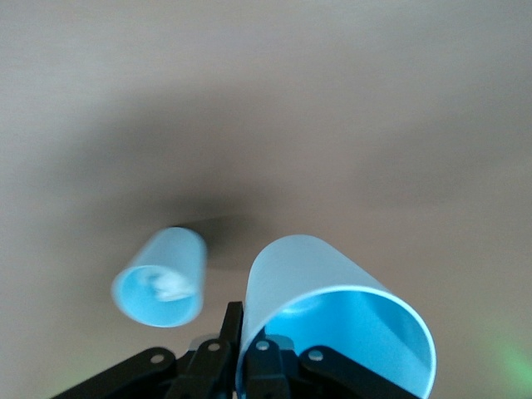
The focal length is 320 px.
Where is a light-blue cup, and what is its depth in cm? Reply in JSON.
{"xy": [376, 319], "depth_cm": 17.5}
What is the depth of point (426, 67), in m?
0.278
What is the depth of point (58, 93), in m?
0.289
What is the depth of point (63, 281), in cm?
37.9
